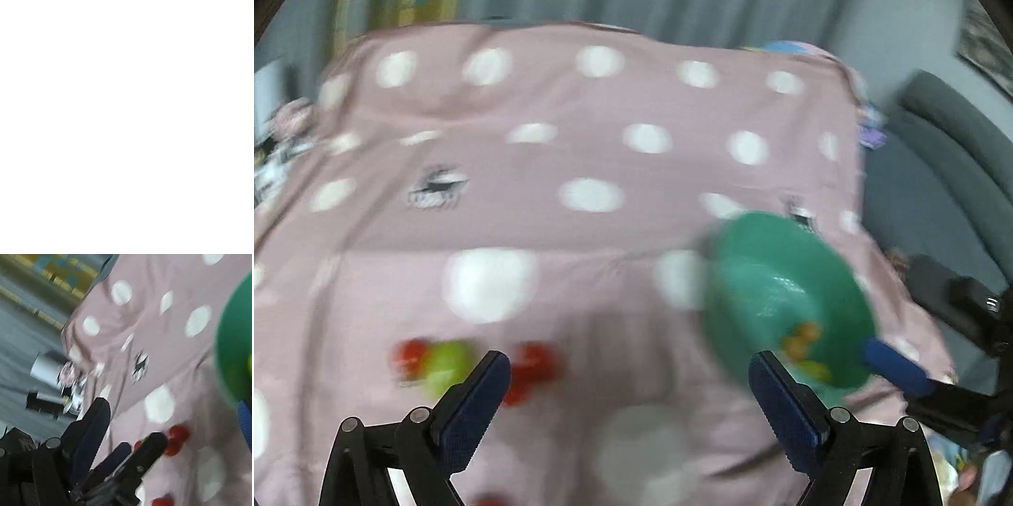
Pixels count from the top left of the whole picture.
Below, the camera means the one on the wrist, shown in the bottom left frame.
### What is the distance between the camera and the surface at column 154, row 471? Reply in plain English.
Measured from the camera, the surface at column 154, row 471 is 34.3 centimetres away.

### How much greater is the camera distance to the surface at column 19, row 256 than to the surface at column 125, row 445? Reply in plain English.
The depth offset of the surface at column 19, row 256 relative to the surface at column 125, row 445 is 64.5 centimetres.

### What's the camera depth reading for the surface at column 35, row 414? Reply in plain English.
From where the picture was taken, the surface at column 35, row 414 is about 210.4 centimetres away.

